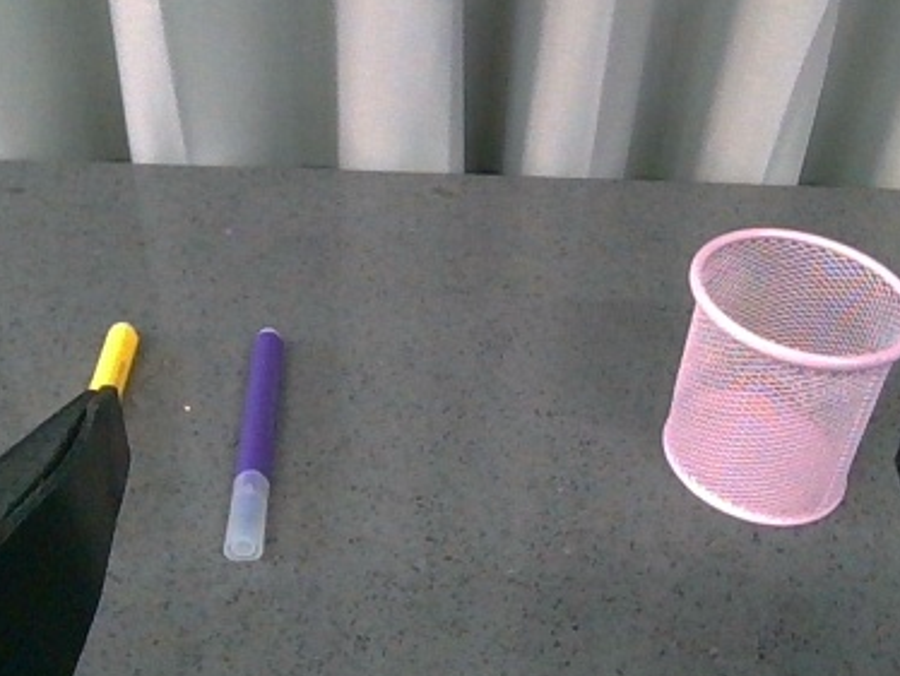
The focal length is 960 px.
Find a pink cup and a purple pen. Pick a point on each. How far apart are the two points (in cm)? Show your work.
Pink cup: at (802, 321), depth ≈ 42.7 cm
Purple pen: at (256, 441), depth ≈ 43.1 cm
Gap in the image plane ≈ 25.0 cm
Depth gap = 43.1 - 42.7 = 0.4 cm
Total distance = sqrt(gap in the image plane^2 + depth gap^2) = sqrt(25.0^2 + 0.4^2) = 25.0 cm
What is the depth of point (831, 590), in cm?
37.8
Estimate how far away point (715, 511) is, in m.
0.41
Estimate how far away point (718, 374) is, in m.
0.39
